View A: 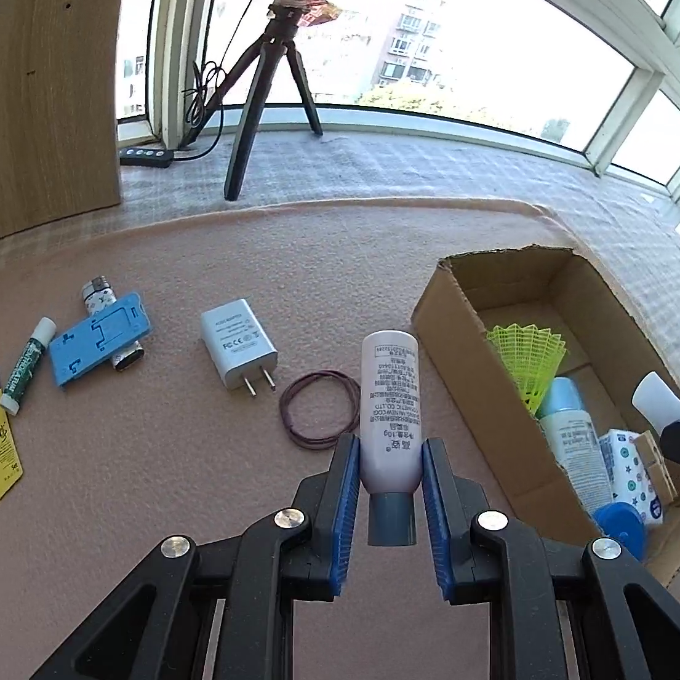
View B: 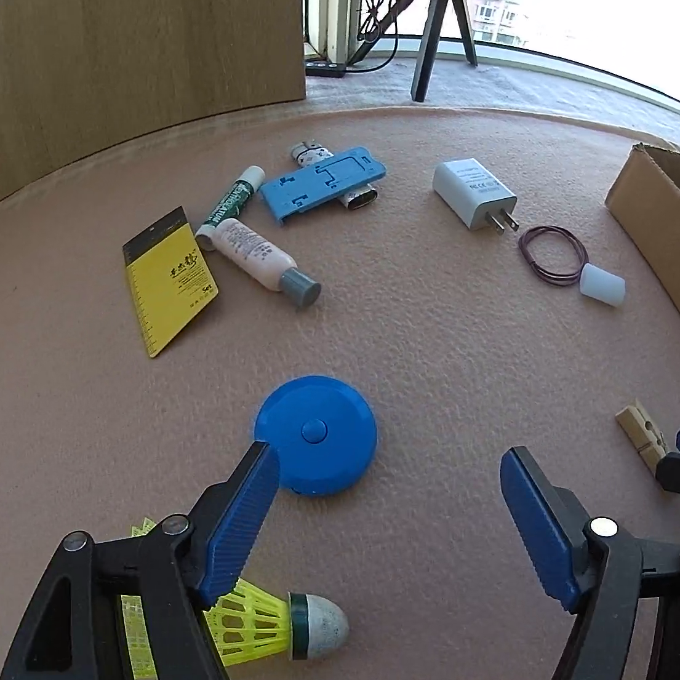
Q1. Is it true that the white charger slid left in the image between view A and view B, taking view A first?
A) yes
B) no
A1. B) no

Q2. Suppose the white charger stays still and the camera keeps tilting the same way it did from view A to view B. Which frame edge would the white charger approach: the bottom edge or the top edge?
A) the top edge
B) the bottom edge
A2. A) the top edge

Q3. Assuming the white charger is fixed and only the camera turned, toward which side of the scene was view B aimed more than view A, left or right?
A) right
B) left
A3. B) left

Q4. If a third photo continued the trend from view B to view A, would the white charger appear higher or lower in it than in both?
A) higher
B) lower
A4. B) lower

